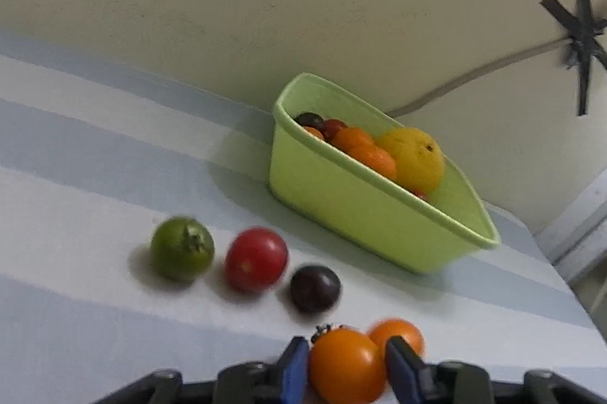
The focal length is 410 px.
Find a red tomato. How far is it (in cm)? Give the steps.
Pixel: (256, 259)
Edges: (241, 293), (270, 230)
Size in the image = √((270 − 241)² + (293 − 230)²) = 69 px
True size ≈ 3.1 cm
Distance from the camera = focal length × true size / size in the image = 410 × 3.1 / 69 = 18.4 cm
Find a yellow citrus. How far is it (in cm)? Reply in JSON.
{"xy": [412, 156], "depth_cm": 32.0}
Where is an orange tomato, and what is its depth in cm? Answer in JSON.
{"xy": [346, 371], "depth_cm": 14.4}
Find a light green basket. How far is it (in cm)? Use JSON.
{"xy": [360, 206], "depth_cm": 23.9}
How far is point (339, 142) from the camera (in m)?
0.314
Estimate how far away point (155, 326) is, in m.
0.143
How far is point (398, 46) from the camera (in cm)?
34.4
